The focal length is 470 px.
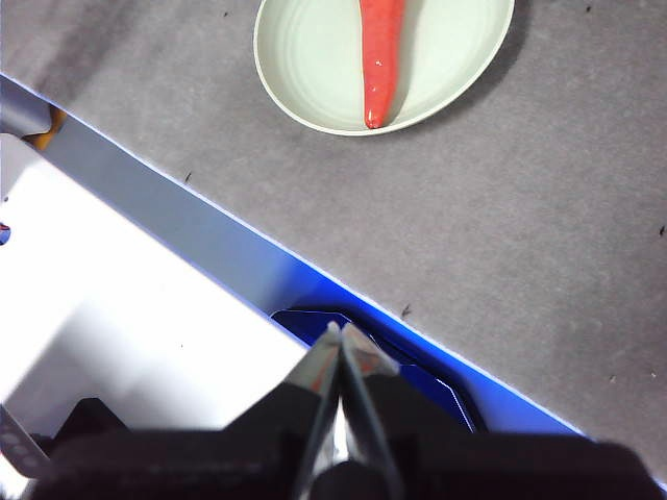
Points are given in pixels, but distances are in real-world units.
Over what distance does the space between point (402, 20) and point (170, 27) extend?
0.231m

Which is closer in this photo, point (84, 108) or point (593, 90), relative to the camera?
point (593, 90)

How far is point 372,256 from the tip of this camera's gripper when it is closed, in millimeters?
205

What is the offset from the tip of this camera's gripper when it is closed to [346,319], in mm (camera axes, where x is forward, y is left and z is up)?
(880, -10, -127)

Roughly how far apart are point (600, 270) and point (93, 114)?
451 mm

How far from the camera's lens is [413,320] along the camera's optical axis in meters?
0.317

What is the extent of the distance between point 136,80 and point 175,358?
26.5 cm

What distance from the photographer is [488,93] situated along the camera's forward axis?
0.339 metres

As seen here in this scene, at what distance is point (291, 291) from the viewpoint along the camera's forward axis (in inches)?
44.50

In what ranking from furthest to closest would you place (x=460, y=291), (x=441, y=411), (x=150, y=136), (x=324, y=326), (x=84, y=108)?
(x=324, y=326) → (x=84, y=108) → (x=150, y=136) → (x=460, y=291) → (x=441, y=411)

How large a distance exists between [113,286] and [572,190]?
36.4 cm

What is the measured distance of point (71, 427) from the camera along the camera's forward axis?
15.04 inches

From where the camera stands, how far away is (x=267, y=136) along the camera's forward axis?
0.388 m

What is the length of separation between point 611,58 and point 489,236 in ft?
0.477

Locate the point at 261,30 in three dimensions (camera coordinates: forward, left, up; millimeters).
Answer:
(391, 67, 181)

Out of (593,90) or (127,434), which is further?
(593,90)

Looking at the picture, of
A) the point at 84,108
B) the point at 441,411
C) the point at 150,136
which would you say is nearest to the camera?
the point at 441,411

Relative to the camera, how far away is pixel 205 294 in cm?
37.3

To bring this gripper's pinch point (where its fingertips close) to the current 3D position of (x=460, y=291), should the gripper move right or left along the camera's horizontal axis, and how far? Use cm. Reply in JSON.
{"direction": "right", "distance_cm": 7.9}

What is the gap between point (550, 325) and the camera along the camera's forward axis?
291 mm

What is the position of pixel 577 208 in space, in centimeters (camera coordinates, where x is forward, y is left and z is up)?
(30.1, -15.1, 2.5)

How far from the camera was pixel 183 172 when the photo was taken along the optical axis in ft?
1.321

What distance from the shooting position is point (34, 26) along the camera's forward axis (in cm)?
51.1

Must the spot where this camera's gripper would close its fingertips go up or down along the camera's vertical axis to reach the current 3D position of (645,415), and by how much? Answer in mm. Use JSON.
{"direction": "down", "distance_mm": 68}

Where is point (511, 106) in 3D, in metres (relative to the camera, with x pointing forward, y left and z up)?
(0.331, -0.119, 0.100)

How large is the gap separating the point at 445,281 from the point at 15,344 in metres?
0.382

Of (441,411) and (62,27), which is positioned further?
(62,27)
